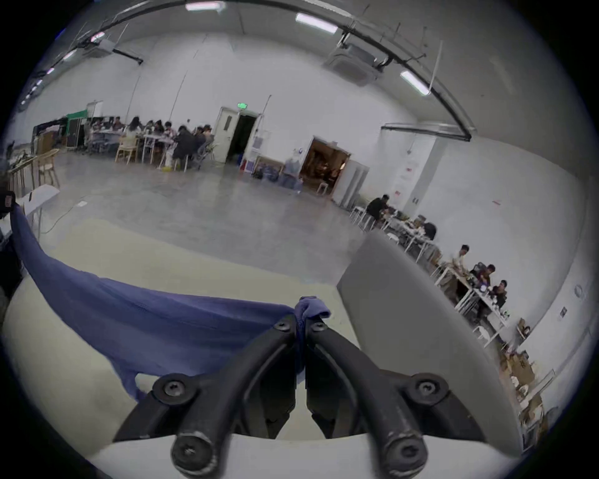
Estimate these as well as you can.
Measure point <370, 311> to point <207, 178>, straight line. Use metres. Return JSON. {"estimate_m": 4.44}
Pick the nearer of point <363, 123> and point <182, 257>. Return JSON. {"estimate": "point <182, 257>"}
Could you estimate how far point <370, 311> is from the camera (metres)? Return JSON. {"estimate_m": 0.85}
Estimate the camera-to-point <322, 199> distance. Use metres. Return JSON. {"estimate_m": 6.37}
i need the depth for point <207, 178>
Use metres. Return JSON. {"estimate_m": 3.87}
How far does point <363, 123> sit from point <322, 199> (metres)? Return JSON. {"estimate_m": 3.32}
